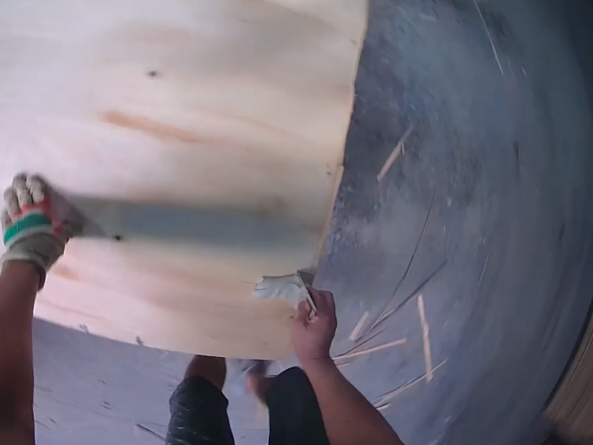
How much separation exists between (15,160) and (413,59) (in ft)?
5.076

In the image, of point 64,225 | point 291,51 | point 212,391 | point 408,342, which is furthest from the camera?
point 408,342

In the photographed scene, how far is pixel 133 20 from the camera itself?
0.393 metres

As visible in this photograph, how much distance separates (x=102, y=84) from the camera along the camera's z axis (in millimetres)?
399

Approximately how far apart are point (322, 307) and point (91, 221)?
428mm

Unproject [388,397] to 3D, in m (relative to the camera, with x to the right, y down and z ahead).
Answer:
(0.587, 1.067, 1.597)

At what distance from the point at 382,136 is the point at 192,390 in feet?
3.749

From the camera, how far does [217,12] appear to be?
17.68 inches

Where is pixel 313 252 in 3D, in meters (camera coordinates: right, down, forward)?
(0.033, 0.058, 0.599)

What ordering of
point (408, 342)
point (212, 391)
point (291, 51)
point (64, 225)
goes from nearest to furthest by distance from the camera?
point (64, 225) → point (291, 51) → point (212, 391) → point (408, 342)

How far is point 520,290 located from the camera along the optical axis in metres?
1.811

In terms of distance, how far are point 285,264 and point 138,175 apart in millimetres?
312

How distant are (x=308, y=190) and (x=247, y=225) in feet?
0.425

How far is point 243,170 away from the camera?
1.711ft

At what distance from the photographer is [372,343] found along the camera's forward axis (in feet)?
4.622

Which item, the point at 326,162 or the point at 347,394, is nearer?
the point at 347,394

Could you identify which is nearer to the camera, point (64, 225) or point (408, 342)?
point (64, 225)

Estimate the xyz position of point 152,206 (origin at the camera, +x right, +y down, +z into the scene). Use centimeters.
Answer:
(-24.1, -2.5, 47.7)

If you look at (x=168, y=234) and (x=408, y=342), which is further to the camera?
(x=408, y=342)

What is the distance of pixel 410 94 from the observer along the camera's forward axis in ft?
4.115

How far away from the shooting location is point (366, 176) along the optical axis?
48.42 inches

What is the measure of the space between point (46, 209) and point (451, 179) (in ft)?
5.224

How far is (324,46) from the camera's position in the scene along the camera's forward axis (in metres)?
0.526
